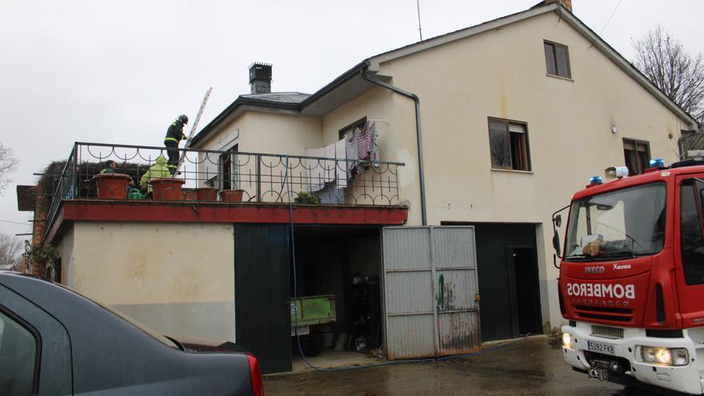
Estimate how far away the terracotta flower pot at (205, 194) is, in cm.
885.9
